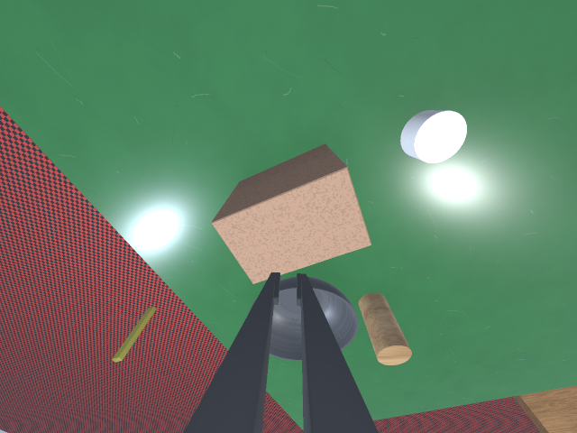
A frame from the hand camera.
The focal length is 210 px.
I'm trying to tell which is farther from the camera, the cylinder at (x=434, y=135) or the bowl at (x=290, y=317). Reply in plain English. That's the bowl.
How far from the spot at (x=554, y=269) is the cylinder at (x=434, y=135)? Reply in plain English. Around 30.0cm, point to point.
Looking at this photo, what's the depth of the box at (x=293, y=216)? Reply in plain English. I'd estimate 15.1cm.
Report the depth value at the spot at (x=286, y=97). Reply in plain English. It's about 20.4cm away.
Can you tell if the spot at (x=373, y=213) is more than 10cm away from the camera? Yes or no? yes
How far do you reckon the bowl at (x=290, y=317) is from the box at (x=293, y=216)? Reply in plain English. 24.6cm
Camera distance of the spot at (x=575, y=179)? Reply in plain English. Depth: 23.7cm.
